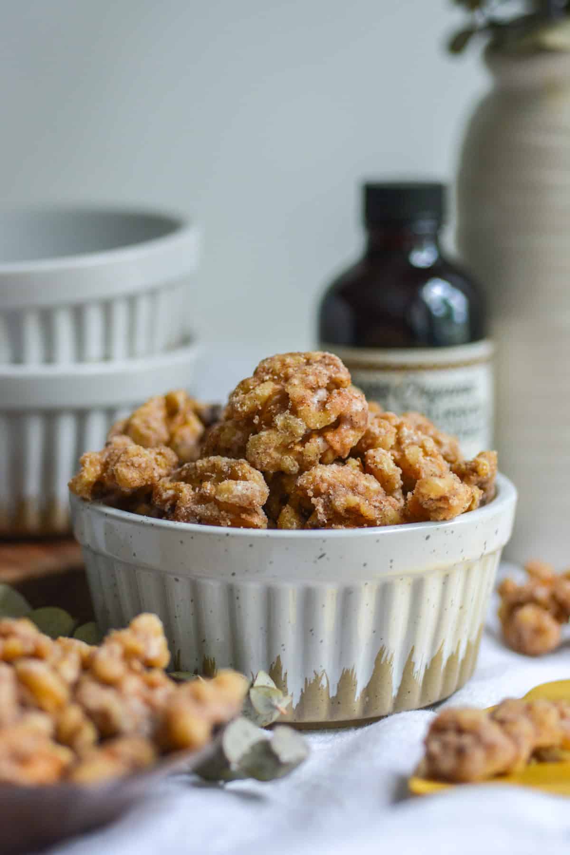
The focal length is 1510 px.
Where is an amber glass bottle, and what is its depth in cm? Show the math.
Location: (413, 316)
Edges: (370, 183), (465, 452)
Span in the image = √((465 − 370)² + (452 − 183)²) = 285 px
True span ≈ 8.2 cm
Distance = focal length × true span ÷ span in the image = 1510 × 8.2 ÷ 285 = 43.4 cm
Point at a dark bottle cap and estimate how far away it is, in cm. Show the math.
Location: (403, 203)
Edges: (364, 204), (444, 201)
Span in the image = √((444 − 364)² + (204 − 201)²) = 80 px
True span ≈ 2.3 cm
Distance = focal length × true span ÷ span in the image = 1510 × 2.3 ÷ 80 = 43.4 cm
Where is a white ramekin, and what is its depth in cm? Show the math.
Location: (308, 599)
Edges: (89, 579), (482, 620)
Span in the image = √((482 − 89)² + (620 − 579)²) = 395 px
True span ≈ 8.4 cm
Distance = focal length × true span ÷ span in the image = 1510 × 8.4 ÷ 395 = 32.1 cm
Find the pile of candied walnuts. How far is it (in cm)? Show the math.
Location: (285, 457)
Edges: (87, 454), (494, 461)
Span in the image = √((494 − 87)² + (461 − 454)²) = 407 px
True span ≈ 8.8 cm
Distance = focal length × true span ÷ span in the image = 1510 × 8.8 ÷ 407 = 32.6 cm
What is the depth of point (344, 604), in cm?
31.8
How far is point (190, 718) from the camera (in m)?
0.270
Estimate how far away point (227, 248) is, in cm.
58.4
